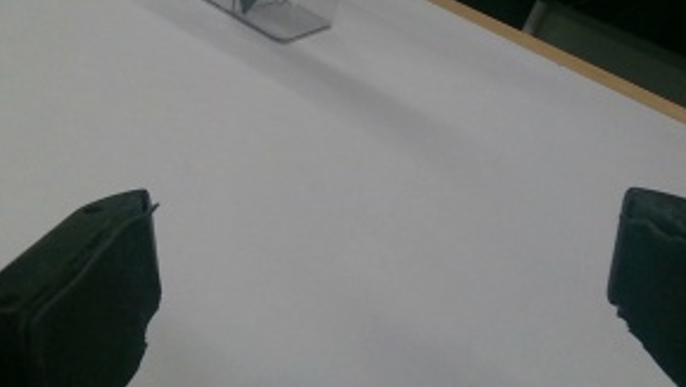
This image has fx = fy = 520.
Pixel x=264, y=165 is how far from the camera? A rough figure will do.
Approx. 233 mm
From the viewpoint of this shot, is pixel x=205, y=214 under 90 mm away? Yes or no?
No
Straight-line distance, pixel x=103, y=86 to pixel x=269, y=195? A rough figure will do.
Approx. 101 mm
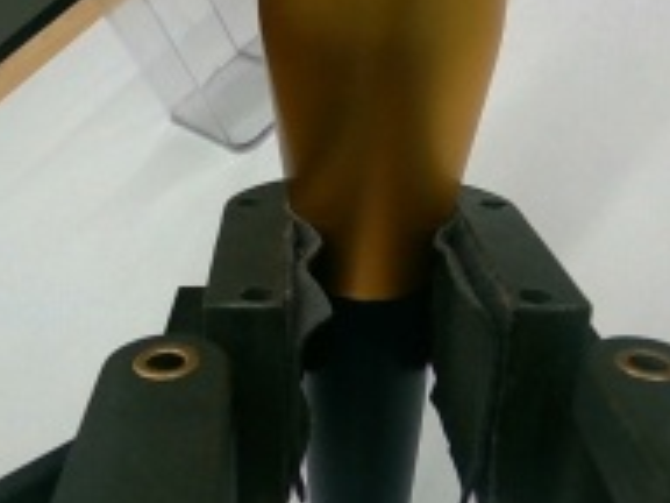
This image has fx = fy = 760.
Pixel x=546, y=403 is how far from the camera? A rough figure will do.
Approx. 82 mm
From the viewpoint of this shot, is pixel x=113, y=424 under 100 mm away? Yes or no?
Yes
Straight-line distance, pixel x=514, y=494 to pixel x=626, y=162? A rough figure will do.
Approx. 151 mm
